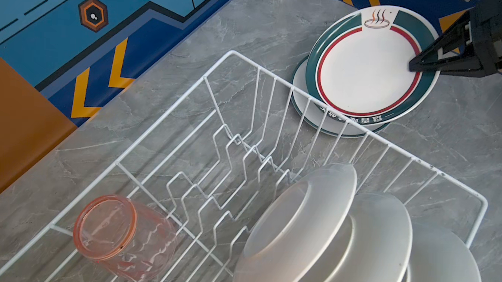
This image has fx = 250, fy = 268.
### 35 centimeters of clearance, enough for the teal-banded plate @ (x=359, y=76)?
yes

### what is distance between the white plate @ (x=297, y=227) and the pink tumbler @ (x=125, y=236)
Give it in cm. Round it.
About 17 centimeters, straight-line.

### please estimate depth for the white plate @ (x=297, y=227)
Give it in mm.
Somewhere near 213 millimeters.

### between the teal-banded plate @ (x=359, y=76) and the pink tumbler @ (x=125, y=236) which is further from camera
It would be the teal-banded plate.

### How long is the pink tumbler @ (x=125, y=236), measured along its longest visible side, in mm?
111 millimeters.

